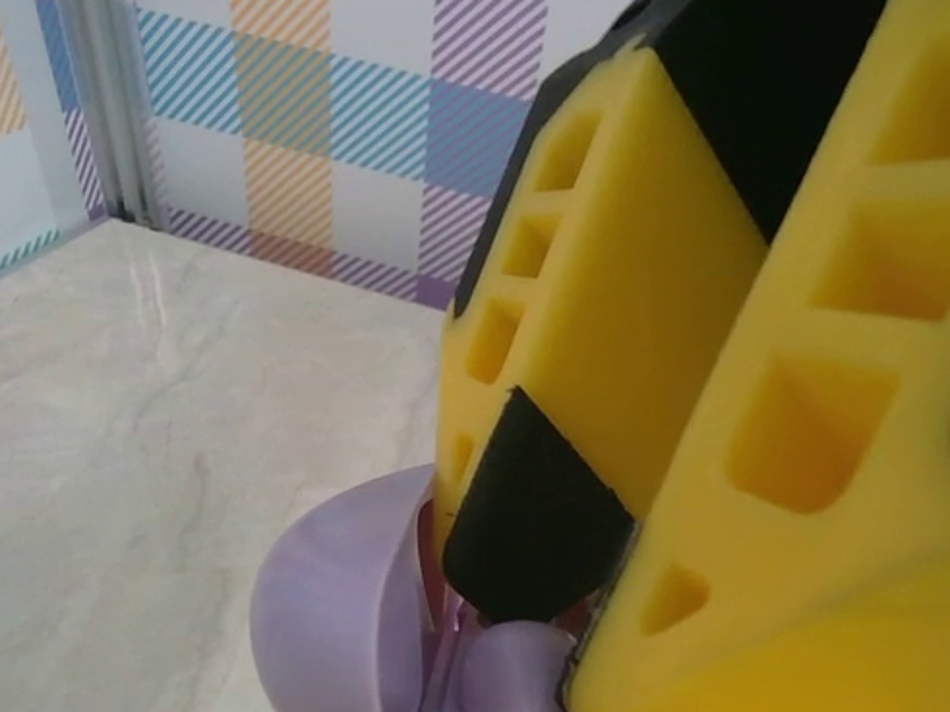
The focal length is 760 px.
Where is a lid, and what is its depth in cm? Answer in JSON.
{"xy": [339, 606], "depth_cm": 6.4}
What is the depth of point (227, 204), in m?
0.732
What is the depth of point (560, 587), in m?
0.083
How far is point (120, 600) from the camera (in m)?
0.387
